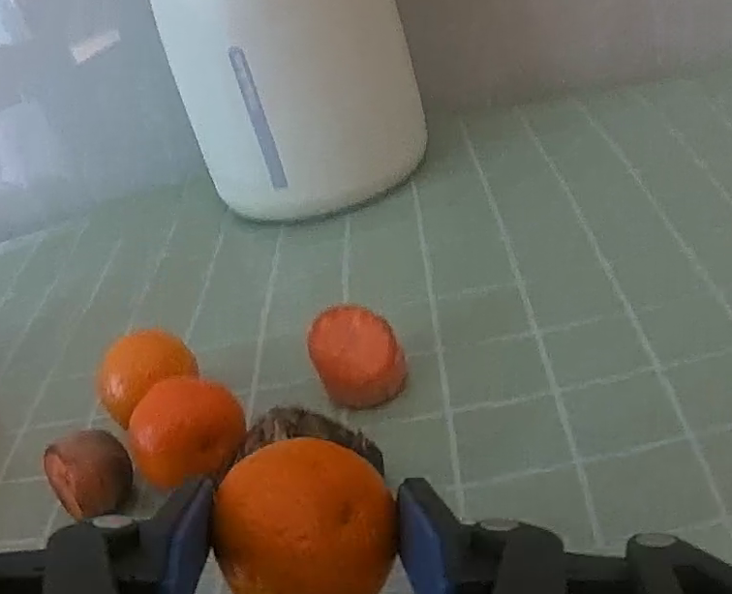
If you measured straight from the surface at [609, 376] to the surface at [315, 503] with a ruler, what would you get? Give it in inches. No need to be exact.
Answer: 6 in
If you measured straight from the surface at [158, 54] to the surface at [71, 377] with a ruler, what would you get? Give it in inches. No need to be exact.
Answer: 10 in
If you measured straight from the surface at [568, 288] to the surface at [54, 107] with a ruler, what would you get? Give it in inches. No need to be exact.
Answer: 15 in
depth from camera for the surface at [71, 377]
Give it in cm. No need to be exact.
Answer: 31 cm
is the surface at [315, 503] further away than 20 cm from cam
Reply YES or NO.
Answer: NO
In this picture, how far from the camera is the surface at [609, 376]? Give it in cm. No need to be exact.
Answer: 23 cm
